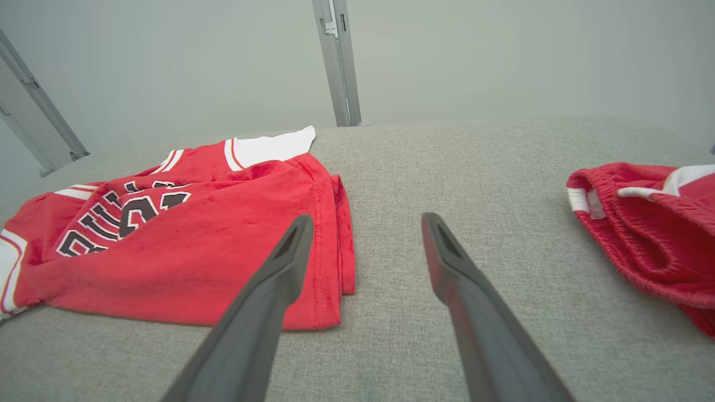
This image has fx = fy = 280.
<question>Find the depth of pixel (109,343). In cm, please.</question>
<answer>19.1 cm.</answer>
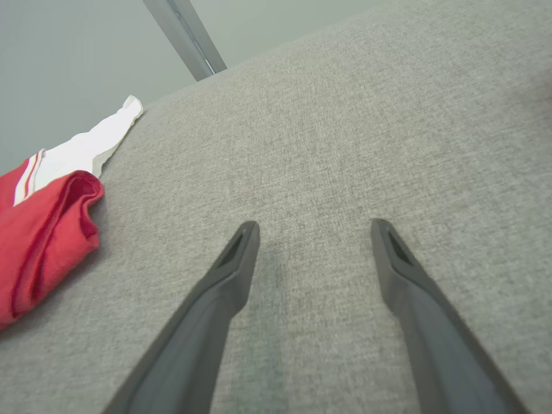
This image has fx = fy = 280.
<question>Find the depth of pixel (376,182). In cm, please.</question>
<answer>11.0 cm.</answer>
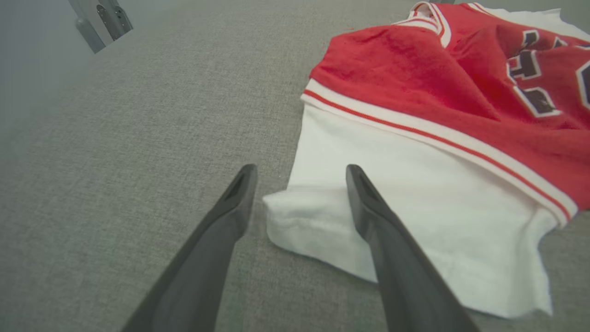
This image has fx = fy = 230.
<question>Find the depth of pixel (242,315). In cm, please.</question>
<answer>10.0 cm.</answer>
